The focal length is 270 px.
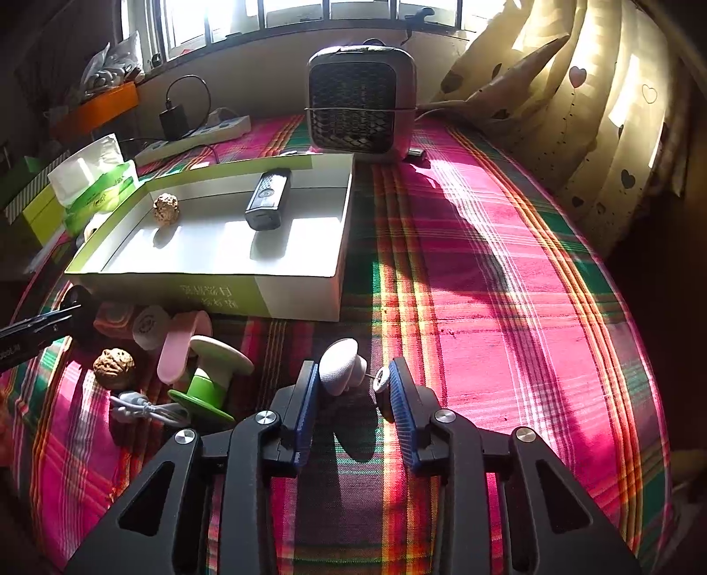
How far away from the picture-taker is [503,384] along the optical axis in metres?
0.118

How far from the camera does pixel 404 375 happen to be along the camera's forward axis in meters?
0.103

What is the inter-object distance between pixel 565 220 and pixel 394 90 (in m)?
0.218

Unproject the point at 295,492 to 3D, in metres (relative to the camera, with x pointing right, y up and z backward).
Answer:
(-0.024, -0.083, -0.092)

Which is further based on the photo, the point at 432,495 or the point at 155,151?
the point at 155,151

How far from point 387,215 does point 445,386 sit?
0.457 ft

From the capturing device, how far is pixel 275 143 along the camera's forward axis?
13.43 inches

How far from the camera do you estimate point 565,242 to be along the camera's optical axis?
19.1cm

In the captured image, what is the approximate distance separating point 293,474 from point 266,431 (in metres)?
0.016

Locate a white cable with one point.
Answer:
[140,409]

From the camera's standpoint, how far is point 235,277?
119 mm

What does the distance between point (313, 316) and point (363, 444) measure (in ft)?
0.223

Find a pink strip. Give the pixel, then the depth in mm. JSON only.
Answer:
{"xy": [177, 345], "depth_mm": 112}

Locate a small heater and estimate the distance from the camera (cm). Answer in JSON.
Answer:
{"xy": [360, 102], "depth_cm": 21.4}

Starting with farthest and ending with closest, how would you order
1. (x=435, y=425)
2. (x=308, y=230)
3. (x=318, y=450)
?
1. (x=308, y=230)
2. (x=318, y=450)
3. (x=435, y=425)

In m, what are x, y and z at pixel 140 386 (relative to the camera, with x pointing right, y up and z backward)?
(-0.124, -0.053, -0.119)

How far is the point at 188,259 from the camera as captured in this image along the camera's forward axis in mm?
181

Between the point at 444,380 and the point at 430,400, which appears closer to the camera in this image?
the point at 430,400

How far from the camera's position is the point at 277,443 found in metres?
0.071

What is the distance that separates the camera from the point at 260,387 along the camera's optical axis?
12.3cm
